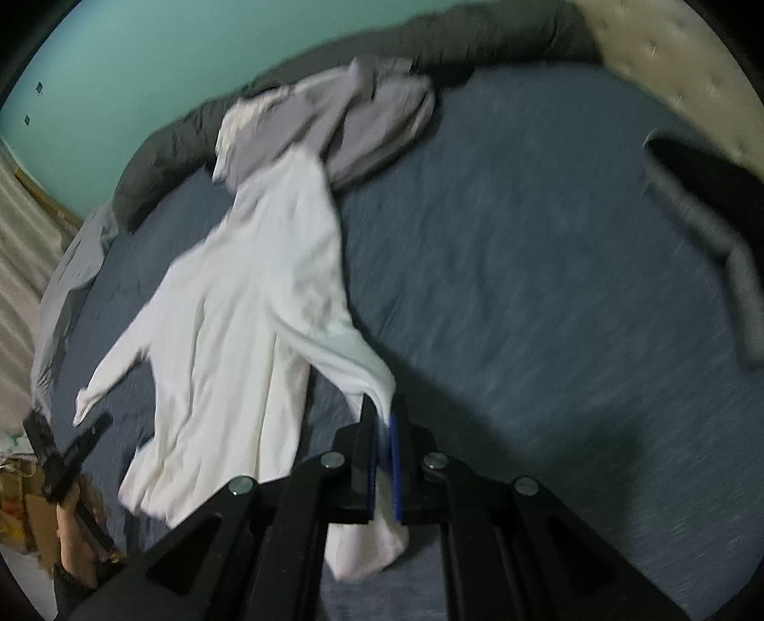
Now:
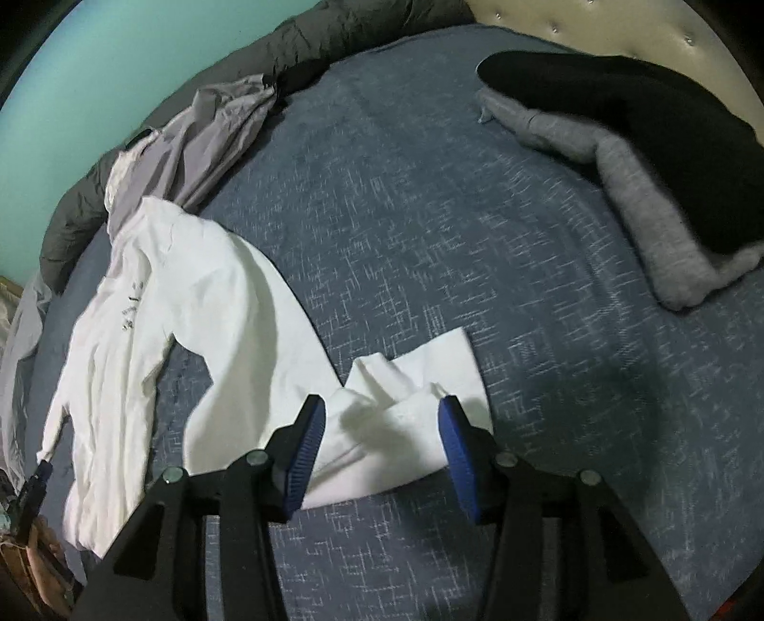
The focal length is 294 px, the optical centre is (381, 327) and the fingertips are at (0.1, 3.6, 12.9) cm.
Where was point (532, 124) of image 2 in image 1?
[689, 215]
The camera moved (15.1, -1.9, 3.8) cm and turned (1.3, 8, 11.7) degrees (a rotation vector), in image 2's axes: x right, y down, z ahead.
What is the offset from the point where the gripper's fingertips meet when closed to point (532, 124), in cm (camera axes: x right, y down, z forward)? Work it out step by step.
Same point in image 1: (689, 215)
Lens distortion: too large to triangulate
Depth by eye ~ 16.6 cm
Right of the camera ~ 11.8 cm
Down from the camera ~ -15.9 cm
Offset = (right, down, depth) - fingertips = (11.8, -15.9, 16.6) - (0.1, 3.6, 12.9) = (11.7, -19.5, 3.7) cm
Would closing now pinch that exact spot? no
